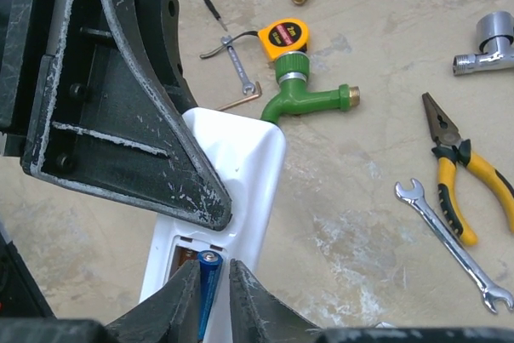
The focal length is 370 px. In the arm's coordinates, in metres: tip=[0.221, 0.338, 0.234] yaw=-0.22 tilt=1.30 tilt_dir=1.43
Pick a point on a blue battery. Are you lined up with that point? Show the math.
Blue battery: pixel (209, 258)
Spot straight below the gripper: (214, 270)
Gap right in the picture ≈ -0.001 m
Gap up in the picture ≈ 0.006 m
Picture right, in the arm's axes = (cos(yaw), sin(yaw)) = (cos(-0.22), sin(-0.22)) = (0.976, -0.218)
Picture up, in the arm's axes = (-sin(yaw), cos(yaw)) = (0.218, 0.976)
Move = gap right × picture right + gap up × picture up = -0.001 × (0.976, -0.218) + 0.006 × (0.218, 0.976) = (0.000, 0.006) m
New position = tip + move = (0.221, 0.338) + (0.000, 0.006) = (0.221, 0.344) m
Length of the move = √(0.000² + 0.006²) = 0.006 m
Lined up (within 0.02 m)? 0.006 < 0.02, so yes
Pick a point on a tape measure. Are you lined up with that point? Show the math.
Tape measure: pixel (284, 35)
Spot straight below the gripper: (214, 270)
Gap right in the picture ≈ 0.036 m
Gap up in the picture ≈ 0.340 m
Picture right, in the arm's axes = (cos(yaw), sin(yaw)) = (cos(-0.22), sin(-0.22)) = (0.976, -0.218)
Picture up, in the arm's axes = (-sin(yaw), cos(yaw)) = (0.218, 0.976)
Move = gap right × picture right + gap up × picture up = 0.036 × (0.976, -0.218) + 0.340 × (0.218, 0.976) = (0.109, 0.324) m
New position = tip + move = (0.221, 0.338) + (0.109, 0.324) = (0.330, 0.662) m
Length of the move = √(0.109² + 0.324²) = 0.342 m
Lined up (within 0.02 m)? 0.342 ≥ 0.02, so no
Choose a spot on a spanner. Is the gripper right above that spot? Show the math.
Spanner: pixel (495, 293)
Spot straight below the gripper: (214, 270)
Gap right in the picture ≈ 0.174 m
Gap up in the picture ≈ 0.026 m, ignoring height (the point only appears below the landing spot because of the viewpoint)
Picture right, in the arm's axes = (cos(yaw), sin(yaw)) = (cos(-0.22), sin(-0.22)) = (0.976, -0.218)
Picture up, in the arm's axes = (-sin(yaw), cos(yaw)) = (0.218, 0.976)
Move = gap right × picture right + gap up × picture up = 0.174 × (0.976, -0.218) + 0.026 × (0.218, 0.976) = (0.175, -0.013) m
New position = tip + move = (0.221, 0.338) + (0.175, -0.013) = (0.396, 0.325) m
Length of the move = √(0.175² + (-0.013)²) = 0.175 m
Lined up (within 0.02 m)? 0.175 ≥ 0.02, so no
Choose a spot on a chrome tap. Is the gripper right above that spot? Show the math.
Chrome tap: pixel (498, 26)
Spot straight below the gripper: (214, 270)
Gap right in the picture ≈ 0.243 m
Gap up in the picture ≈ 0.278 m
Picture right, in the arm's axes = (cos(yaw), sin(yaw)) = (cos(-0.22), sin(-0.22)) = (0.976, -0.218)
Picture up, in the arm's axes = (-sin(yaw), cos(yaw)) = (0.218, 0.976)
Move = gap right × picture right + gap up × picture up = 0.243 × (0.976, -0.218) + 0.278 × (0.218, 0.976) = (0.298, 0.218) m
New position = tip + move = (0.221, 0.338) + (0.298, 0.218) = (0.519, 0.556) m
Length of the move = √(0.298² + 0.218²) = 0.369 m
Lined up (within 0.02 m)? 0.369 ≥ 0.02, so no
